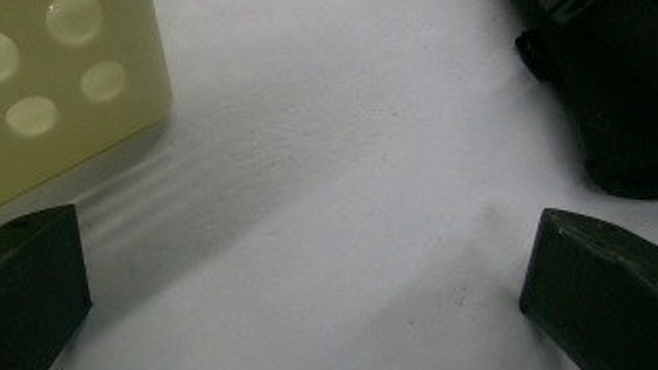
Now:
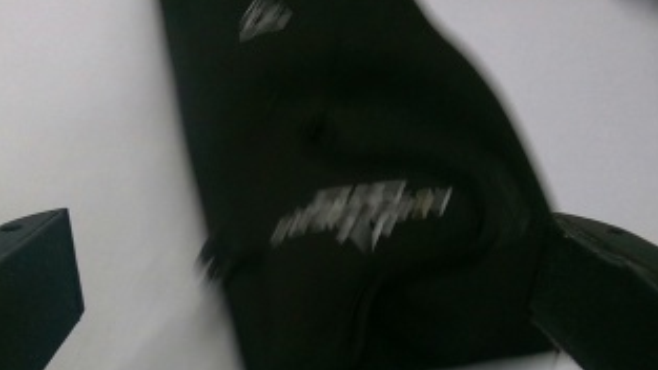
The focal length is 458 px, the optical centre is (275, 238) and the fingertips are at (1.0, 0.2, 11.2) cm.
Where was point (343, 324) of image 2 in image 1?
out of view
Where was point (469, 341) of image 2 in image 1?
out of view
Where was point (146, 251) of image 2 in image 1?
[440, 20]
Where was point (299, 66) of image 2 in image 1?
out of view
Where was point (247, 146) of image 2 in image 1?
out of view
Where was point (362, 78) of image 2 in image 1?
out of view
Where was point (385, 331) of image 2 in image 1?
out of view
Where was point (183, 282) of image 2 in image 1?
[485, 54]
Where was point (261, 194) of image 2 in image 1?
out of view
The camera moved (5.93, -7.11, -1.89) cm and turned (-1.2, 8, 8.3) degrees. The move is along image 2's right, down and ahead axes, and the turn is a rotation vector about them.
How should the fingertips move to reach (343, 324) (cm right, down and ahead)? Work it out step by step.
Match in image 1: out of view, so can't triangulate
Depth ~ 12.2 cm
Right of the camera = (x - centre x) * depth / focal length = (343 - 275) * 12.2 / 458 = 1.8 cm
Down from the camera = (y - centre y) * depth / focal length = (324 - 238) * 12.2 / 458 = 2.3 cm
From the fingertips = (right, down, depth) - fingertips = (1.8, 2.3, 12.2) - (1.0, 0.2, 11.2) = (0.8, 2.1, 1.0) cm
Between the fingers? no
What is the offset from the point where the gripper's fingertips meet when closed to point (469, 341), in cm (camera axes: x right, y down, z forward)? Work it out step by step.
Match in image 1: out of view, so can't triangulate
Depth ~ 12.8 cm
Right of the camera = (x - centre x) * depth / focal length = (469 - 275) * 12.8 / 458 = 5.4 cm
Down from the camera = (y - centre y) * depth / focal length = (341 - 238) * 12.8 / 458 = 2.9 cm
From the fingertips = (right, down, depth) - fingertips = (5.4, 2.9, 12.8) - (1.0, 0.2, 11.2) = (4.4, 2.7, 1.6) cm
Between the fingers? no
